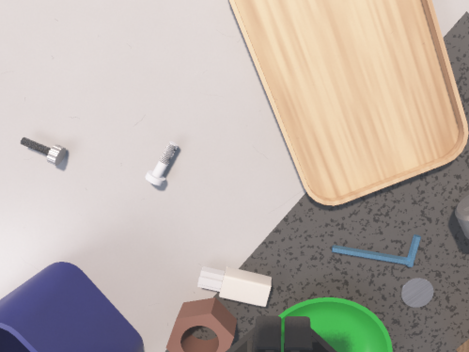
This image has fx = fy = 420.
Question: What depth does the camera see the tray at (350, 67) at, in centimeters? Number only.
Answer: 24

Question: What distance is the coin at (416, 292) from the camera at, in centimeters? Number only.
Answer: 27

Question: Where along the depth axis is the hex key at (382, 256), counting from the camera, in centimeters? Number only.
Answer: 27

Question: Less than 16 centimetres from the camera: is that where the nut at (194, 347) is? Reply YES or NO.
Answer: NO

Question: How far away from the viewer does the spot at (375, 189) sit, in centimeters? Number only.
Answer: 25

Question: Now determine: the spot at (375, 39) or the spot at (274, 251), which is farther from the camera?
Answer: spot at (274, 251)

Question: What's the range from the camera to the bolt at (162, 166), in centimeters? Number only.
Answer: 26

